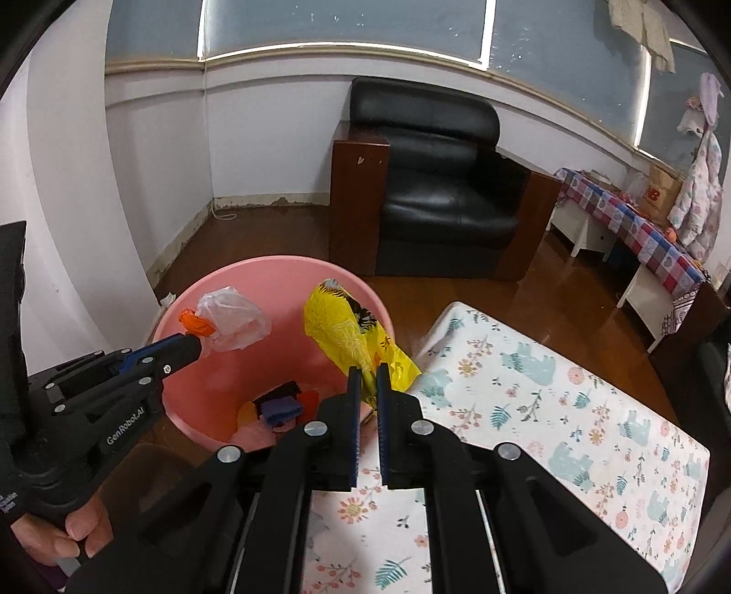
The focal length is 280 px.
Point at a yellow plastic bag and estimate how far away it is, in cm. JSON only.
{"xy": [346, 331], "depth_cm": 14.1}
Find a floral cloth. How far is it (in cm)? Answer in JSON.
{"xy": [491, 384], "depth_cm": 24.7}
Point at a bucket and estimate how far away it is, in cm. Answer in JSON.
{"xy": [204, 396], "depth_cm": 27.2}
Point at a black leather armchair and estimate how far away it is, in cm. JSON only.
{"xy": [425, 198], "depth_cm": 97.0}
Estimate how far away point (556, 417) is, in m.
0.218
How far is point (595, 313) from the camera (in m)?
1.132
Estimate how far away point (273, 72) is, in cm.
106.3
